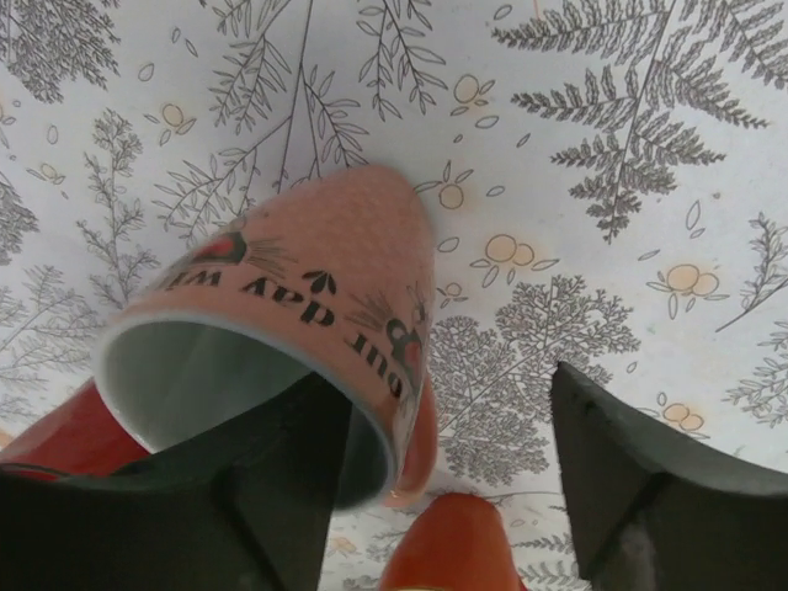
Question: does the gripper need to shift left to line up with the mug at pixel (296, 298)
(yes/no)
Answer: Yes

